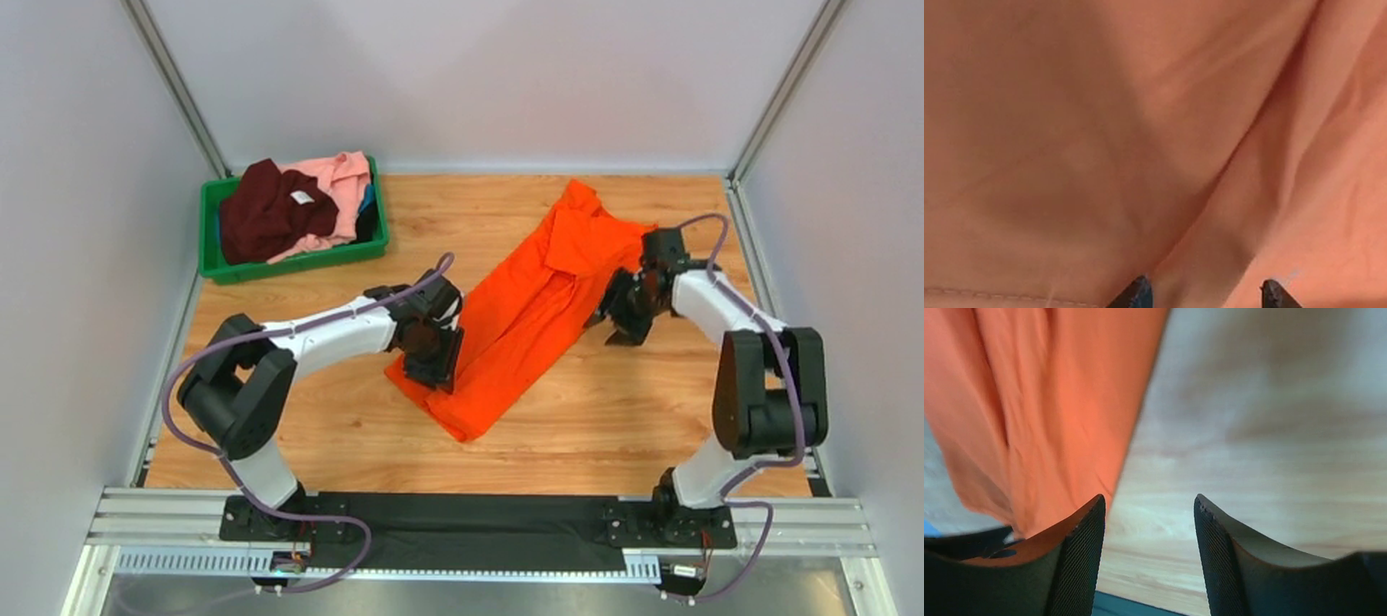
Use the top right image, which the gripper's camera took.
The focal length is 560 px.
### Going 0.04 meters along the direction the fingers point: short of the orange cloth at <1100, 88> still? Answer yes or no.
No

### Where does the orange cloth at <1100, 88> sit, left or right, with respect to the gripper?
Left

